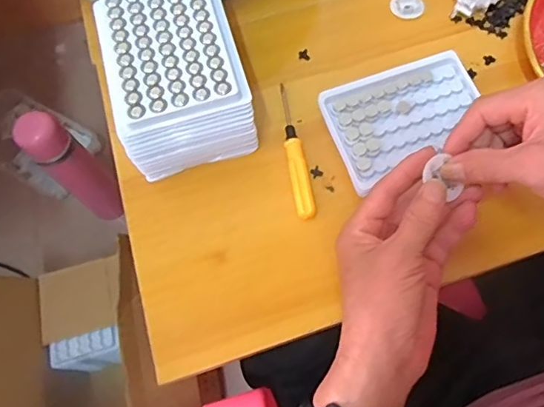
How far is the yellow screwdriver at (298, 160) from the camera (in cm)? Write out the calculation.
Opposite edges: (281, 83), (306, 220)
Physical size parallel to the image plane ≈ 11.9 cm
Size in the image = √((306 − 281)² + (220 − 83)²) = 139 px
Focal length ≈ 510 px
Distance = focal length × physical size / size in the image = 510 × 11.9 / 139 = 43.7 cm
